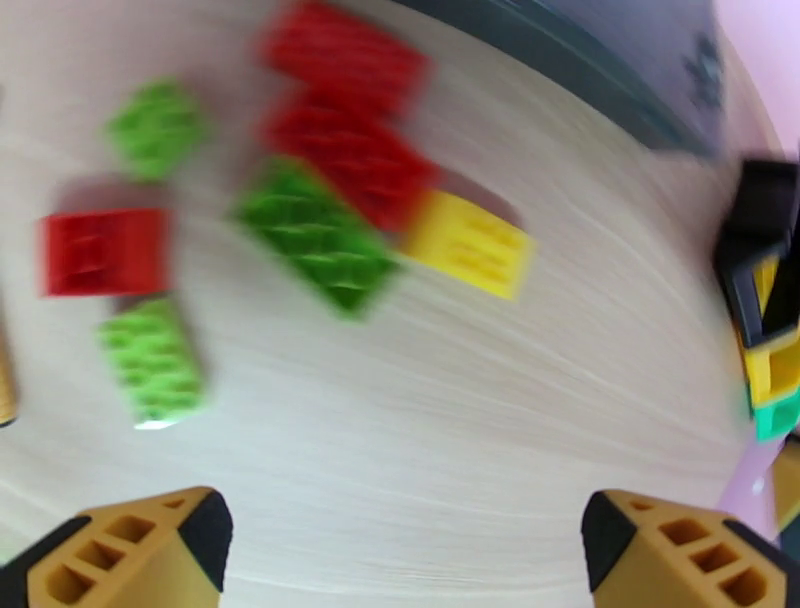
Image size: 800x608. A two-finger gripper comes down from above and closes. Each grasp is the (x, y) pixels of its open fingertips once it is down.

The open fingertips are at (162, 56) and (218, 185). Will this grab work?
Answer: Yes

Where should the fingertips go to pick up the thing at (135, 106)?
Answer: [[116, 179], [210, 88]]

